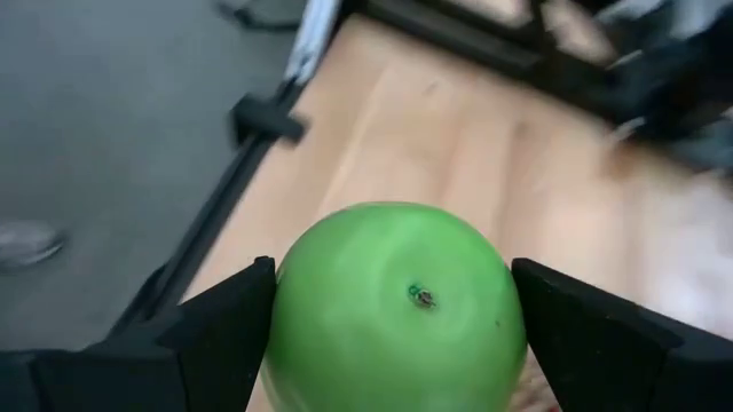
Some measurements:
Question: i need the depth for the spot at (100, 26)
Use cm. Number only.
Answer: 115.8

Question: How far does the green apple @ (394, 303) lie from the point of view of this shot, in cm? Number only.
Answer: 8.1

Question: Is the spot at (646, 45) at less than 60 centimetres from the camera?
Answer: yes

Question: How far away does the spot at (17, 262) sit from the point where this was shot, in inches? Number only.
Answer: 33.1

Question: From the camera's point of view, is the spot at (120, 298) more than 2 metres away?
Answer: no

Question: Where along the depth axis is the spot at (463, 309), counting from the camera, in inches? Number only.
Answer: 3.3

